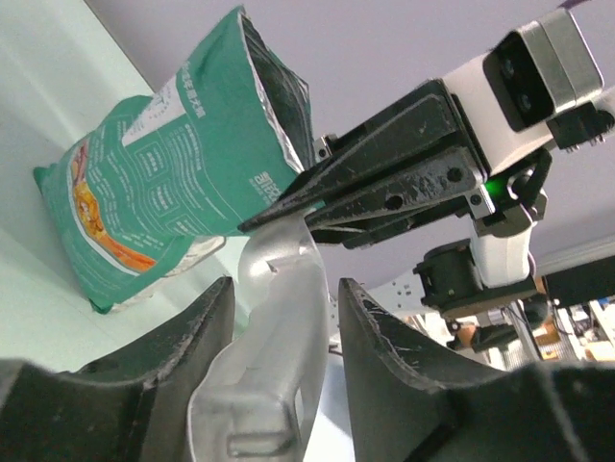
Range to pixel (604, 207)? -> Roughly 826 millimetres from the viewpoint.
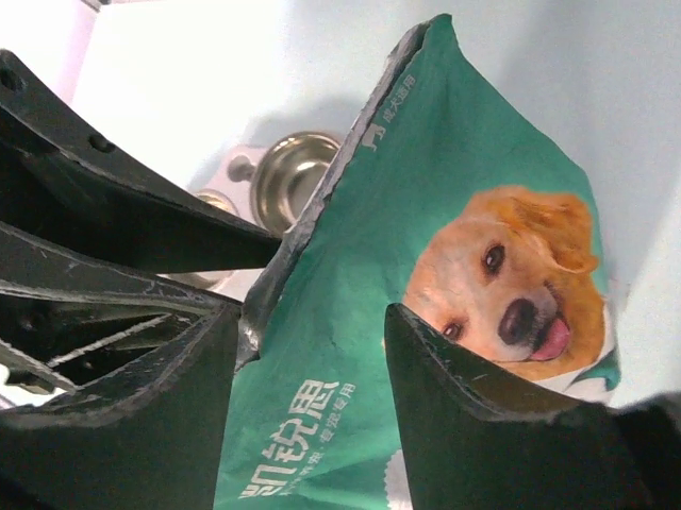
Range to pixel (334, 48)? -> Roughly 577 millimetres from the viewpoint.
